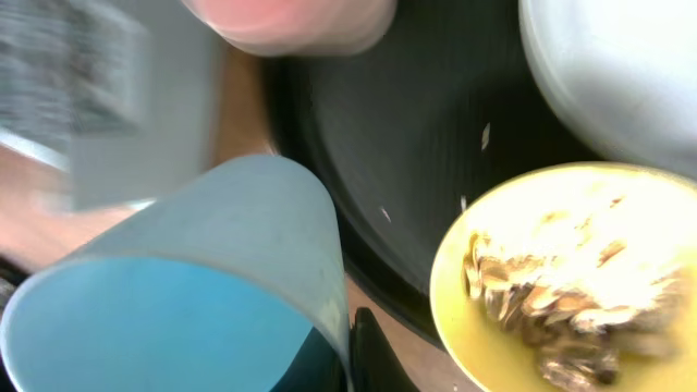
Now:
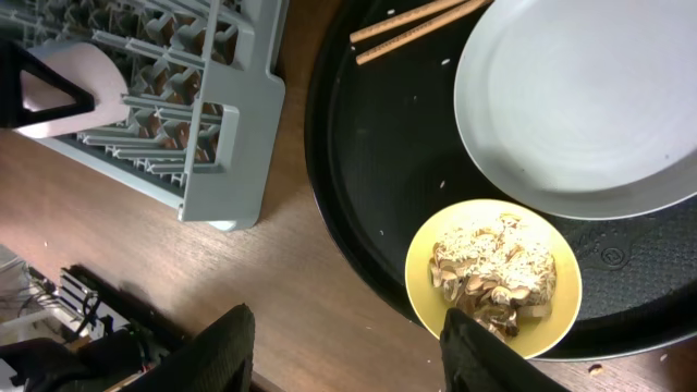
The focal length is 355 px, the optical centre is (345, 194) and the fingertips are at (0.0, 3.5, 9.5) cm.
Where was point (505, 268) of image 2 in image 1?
[597, 276]
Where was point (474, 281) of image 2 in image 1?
[540, 295]
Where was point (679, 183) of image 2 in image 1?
out of view
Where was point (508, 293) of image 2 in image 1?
[602, 315]
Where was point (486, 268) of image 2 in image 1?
[563, 275]
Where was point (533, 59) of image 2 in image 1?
out of view
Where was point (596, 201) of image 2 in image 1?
out of view
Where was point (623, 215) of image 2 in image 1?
out of view
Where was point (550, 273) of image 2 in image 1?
[681, 281]
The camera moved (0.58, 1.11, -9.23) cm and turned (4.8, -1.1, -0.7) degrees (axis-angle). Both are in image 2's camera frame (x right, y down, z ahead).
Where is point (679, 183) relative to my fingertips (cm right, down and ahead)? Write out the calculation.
Same point in image 1: out of view, so can't triangulate
Depth: about 23.1 cm
Right of the camera: about 22.0 cm
Down from the camera: about -0.8 cm
From the fingertips = (right, down, depth) - fingertips = (22.0, -0.8, 23.1) - (0.0, 3.5, 9.5) = (22.0, -4.3, 13.6) cm
Between the fingers? no
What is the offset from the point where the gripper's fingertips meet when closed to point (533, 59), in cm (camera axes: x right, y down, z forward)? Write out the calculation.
Same point in image 1: out of view, so can't triangulate
Depth: about 27.0 cm
Right of the camera: about 14.5 cm
Down from the camera: about -10.4 cm
From the fingertips = (right, down, depth) - fingertips = (14.5, -10.4, 27.0) - (0.0, 3.5, 9.5) = (14.5, -13.9, 17.5) cm
Between the fingers? no
